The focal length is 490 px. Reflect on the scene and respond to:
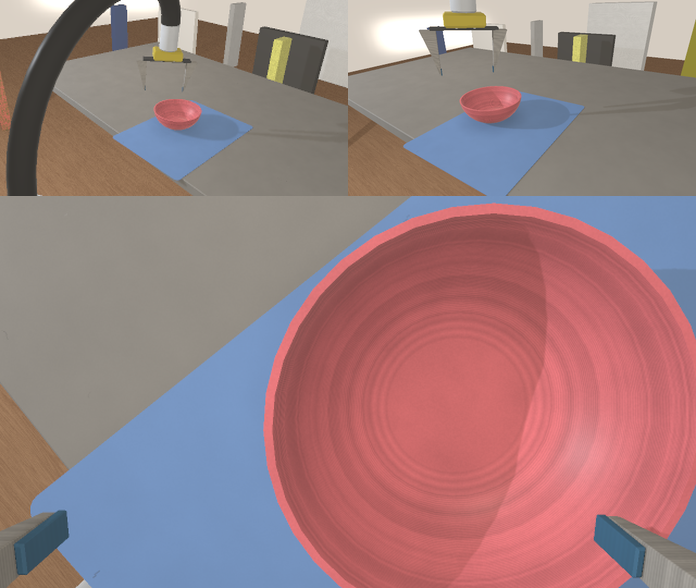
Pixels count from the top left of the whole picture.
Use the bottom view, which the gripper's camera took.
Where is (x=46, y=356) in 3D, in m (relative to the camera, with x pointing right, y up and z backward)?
(-0.134, 0.016, -0.221)

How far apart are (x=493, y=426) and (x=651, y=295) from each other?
0.260 ft

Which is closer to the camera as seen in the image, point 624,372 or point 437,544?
point 624,372

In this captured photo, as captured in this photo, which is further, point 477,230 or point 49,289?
point 49,289

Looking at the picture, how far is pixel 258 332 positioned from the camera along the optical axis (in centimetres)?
21.4

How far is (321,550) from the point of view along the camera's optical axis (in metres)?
0.175

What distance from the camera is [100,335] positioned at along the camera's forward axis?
8.59 inches

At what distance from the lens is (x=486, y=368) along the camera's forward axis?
8.23 inches

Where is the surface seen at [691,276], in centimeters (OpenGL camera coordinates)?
(14.2, 4.8, -20.4)

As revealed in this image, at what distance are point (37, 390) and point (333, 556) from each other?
0.154 m

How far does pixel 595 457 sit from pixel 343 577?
0.361 ft

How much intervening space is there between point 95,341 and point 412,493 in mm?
155

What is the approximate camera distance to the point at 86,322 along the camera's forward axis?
218 mm

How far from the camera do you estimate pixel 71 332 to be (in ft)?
0.717

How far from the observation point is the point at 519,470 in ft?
0.701

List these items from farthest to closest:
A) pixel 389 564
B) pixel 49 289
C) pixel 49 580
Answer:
pixel 49 580, pixel 49 289, pixel 389 564

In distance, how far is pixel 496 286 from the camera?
0.632ft

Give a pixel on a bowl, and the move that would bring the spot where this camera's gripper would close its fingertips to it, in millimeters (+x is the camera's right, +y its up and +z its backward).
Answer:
[482,404], offset (60, 22, -110)
